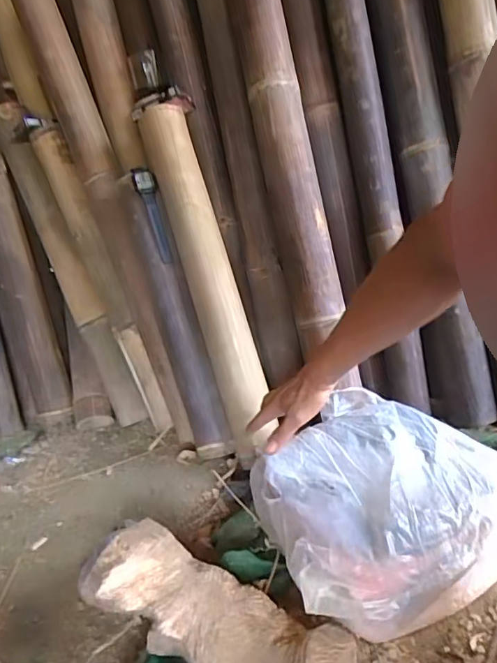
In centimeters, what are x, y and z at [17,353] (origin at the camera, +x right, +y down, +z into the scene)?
(-50.1, 4.8, 107.0)

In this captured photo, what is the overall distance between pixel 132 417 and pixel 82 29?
71.8 cm

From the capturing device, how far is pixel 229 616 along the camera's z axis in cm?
50.5

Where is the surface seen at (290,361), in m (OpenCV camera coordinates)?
(0.072, 0.051, 0.849)

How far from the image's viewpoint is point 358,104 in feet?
2.794

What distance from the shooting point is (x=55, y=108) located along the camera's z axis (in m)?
0.931

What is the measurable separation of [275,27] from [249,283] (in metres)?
0.444

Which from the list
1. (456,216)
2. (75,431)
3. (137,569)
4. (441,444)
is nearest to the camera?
(456,216)

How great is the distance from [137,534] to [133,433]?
42.7cm

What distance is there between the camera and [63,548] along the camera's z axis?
2.334 feet

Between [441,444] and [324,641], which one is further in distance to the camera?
[441,444]

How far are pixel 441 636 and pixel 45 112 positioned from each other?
3.472 ft

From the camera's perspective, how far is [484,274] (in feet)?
1.357

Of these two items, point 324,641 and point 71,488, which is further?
point 71,488

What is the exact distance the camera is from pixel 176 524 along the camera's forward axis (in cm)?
73.7

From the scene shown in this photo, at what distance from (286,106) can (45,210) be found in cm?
50.5

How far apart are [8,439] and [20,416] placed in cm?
5.7

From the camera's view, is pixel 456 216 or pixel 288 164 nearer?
pixel 456 216

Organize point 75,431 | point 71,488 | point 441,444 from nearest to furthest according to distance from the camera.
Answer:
point 441,444 < point 71,488 < point 75,431

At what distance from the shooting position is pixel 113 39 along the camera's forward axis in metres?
0.905

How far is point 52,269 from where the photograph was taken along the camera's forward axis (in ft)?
3.394

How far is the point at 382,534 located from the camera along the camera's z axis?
50.8cm

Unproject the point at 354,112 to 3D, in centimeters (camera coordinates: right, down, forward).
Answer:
(18.0, -37.1, 85.6)
